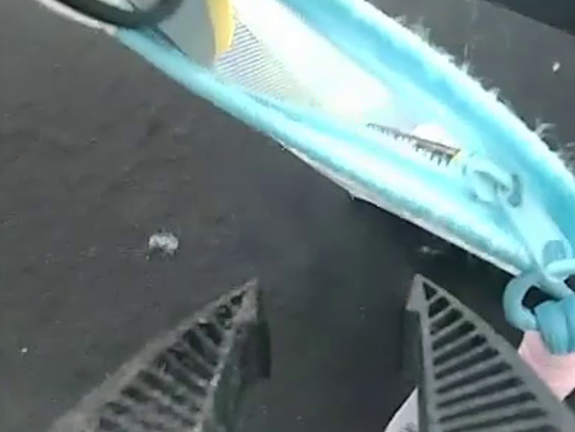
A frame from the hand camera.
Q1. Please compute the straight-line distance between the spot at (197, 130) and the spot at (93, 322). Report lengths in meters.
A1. 0.13

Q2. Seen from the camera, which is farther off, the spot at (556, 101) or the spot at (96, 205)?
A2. spot at (556, 101)

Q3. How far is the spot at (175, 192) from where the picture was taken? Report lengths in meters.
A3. 0.33

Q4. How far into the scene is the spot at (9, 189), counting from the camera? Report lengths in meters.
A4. 0.34

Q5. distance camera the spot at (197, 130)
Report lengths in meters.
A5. 0.37

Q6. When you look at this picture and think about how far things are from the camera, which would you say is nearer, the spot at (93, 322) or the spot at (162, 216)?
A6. spot at (93, 322)

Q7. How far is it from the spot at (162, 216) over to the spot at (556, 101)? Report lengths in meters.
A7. 0.24

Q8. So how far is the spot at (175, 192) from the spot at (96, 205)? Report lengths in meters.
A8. 0.04

